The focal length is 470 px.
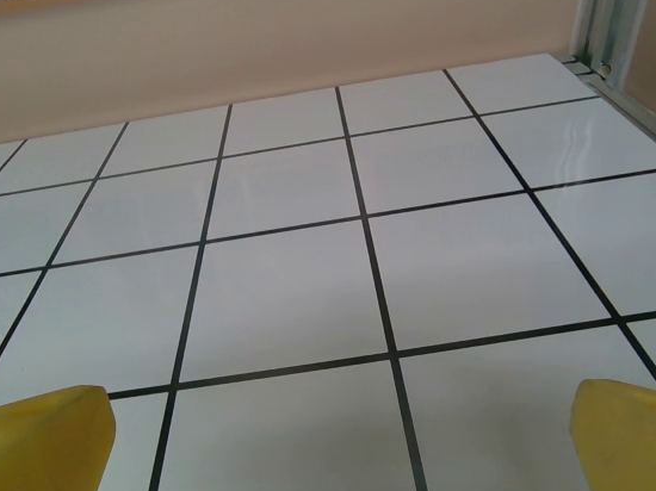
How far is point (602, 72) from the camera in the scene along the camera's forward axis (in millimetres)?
444

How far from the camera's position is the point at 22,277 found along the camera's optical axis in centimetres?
28.9

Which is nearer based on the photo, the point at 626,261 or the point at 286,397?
the point at 286,397

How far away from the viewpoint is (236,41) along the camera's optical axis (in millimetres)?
440

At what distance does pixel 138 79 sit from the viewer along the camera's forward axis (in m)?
0.46

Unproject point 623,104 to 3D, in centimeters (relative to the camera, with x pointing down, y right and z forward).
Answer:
(-10.5, 22.0, 34.4)

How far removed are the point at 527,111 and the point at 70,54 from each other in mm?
411

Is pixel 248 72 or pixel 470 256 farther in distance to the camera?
pixel 248 72

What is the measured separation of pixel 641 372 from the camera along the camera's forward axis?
0.611 feet

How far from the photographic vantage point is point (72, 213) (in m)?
0.34

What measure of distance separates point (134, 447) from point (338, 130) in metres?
0.26

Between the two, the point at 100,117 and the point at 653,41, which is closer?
the point at 653,41

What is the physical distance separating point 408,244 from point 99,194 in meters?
0.23

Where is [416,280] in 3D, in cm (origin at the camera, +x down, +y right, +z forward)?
(1.8, 4.5, 24.0)

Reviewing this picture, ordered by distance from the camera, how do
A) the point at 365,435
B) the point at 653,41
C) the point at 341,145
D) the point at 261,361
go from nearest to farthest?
the point at 365,435, the point at 261,361, the point at 341,145, the point at 653,41

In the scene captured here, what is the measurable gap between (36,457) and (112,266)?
229mm

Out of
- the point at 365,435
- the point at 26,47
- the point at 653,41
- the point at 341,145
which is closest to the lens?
the point at 365,435

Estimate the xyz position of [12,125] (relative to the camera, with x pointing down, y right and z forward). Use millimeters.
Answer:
(-122, -322, 476)

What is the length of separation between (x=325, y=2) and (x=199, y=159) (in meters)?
0.19

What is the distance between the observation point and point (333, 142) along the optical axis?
1.174 feet

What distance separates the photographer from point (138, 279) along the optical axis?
27.2 cm

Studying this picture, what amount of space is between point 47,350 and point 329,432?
0.510 ft

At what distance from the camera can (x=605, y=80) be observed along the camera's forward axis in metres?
0.44
